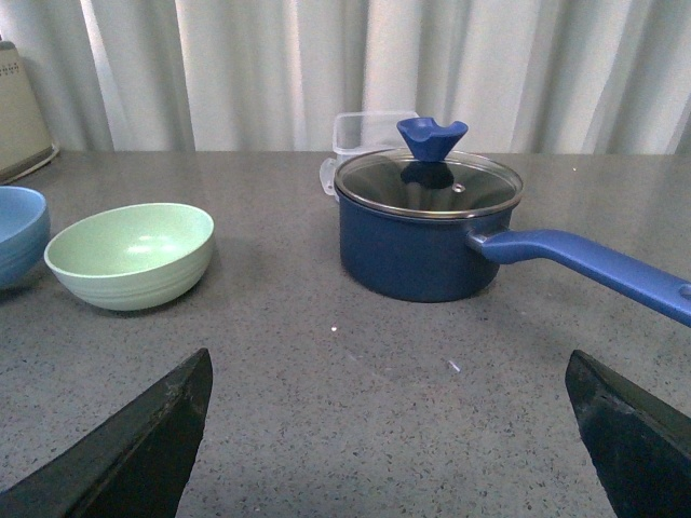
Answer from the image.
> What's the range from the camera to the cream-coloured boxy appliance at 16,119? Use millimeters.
~664 mm.
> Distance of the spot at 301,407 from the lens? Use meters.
~0.284 m.
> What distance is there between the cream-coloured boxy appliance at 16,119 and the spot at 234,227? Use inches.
~17.6 in.
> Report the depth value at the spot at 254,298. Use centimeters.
~39.0 cm.
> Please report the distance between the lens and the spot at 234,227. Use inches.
~20.3 in.
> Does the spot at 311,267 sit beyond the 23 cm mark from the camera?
Yes.
